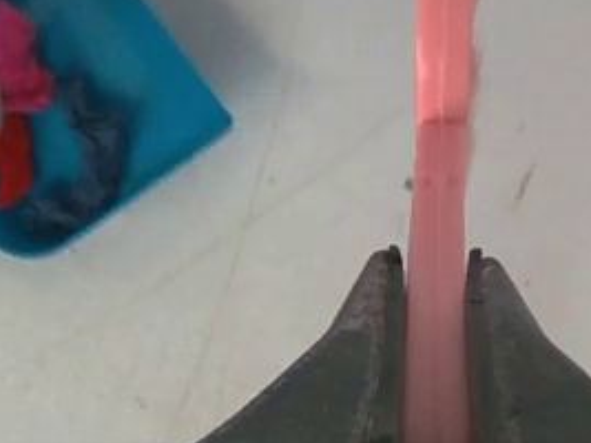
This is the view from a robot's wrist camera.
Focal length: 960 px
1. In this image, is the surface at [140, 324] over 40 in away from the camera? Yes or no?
no
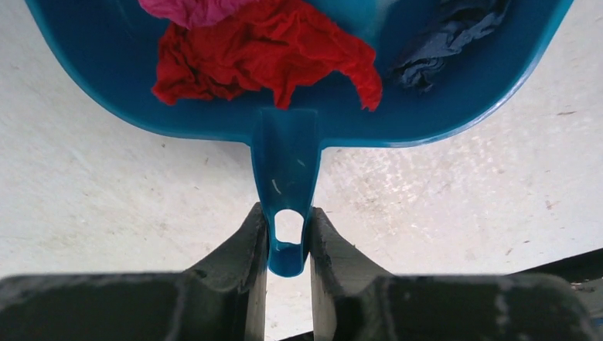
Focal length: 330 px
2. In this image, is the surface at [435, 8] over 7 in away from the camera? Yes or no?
no
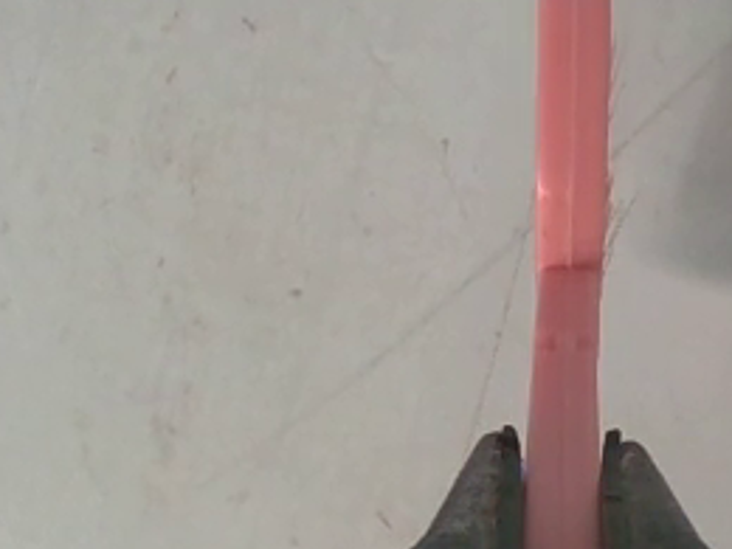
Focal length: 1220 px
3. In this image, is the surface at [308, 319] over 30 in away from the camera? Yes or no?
no
